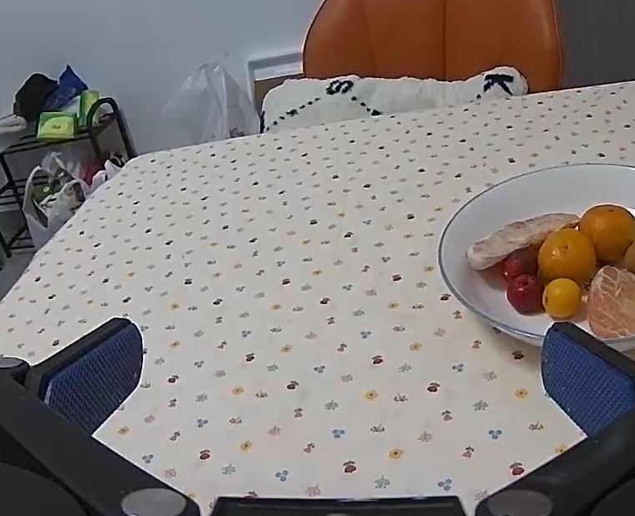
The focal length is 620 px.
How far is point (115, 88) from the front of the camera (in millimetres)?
2090

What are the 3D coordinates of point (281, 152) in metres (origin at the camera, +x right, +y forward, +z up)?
(-0.042, 0.724, 0.122)

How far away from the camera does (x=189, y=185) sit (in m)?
0.699

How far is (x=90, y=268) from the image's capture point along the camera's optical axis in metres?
0.585

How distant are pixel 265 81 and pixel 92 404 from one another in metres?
1.930

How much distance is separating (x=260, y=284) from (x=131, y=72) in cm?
178.0

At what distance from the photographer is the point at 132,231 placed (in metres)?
0.631

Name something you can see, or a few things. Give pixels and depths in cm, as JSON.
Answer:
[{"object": "small red fruits", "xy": [524, 289], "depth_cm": 38.6}]

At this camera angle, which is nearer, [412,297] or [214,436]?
[214,436]

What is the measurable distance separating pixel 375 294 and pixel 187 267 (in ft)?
0.600

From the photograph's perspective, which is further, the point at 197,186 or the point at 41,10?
the point at 41,10

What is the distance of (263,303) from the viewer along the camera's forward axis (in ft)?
1.575

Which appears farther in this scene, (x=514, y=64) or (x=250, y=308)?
(x=514, y=64)

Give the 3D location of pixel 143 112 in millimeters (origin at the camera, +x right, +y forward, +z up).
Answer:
(-624, 2131, 506)

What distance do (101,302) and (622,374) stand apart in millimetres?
493

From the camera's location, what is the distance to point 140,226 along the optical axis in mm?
637

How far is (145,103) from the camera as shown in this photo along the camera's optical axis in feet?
6.915

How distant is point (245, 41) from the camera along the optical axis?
1944 mm
